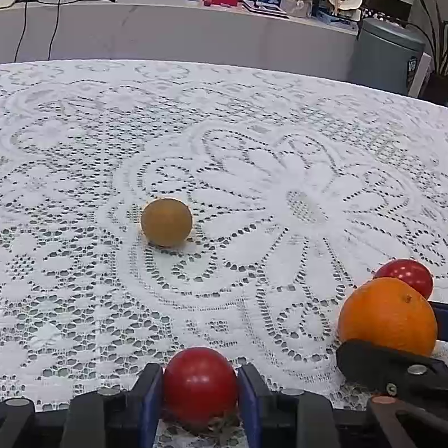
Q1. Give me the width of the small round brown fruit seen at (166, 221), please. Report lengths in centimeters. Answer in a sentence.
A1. The real width of the small round brown fruit seen at (166, 221) is roughly 2.7 centimeters.

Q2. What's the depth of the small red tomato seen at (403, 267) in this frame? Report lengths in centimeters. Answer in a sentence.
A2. The camera is separated from the small red tomato seen at (403, 267) by 20.6 centimeters.

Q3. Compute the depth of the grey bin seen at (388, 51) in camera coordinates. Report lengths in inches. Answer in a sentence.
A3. The grey bin seen at (388, 51) has a depth from the camera of 48.4 inches.

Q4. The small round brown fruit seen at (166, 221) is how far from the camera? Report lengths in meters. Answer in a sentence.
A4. The distance between the lens and the small round brown fruit seen at (166, 221) is 0.217 meters.

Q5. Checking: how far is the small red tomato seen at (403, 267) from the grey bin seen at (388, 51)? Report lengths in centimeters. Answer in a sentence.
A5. The estimated distance from the grey bin seen at (388, 51) to the small red tomato seen at (403, 267) is 140.2 centimeters.

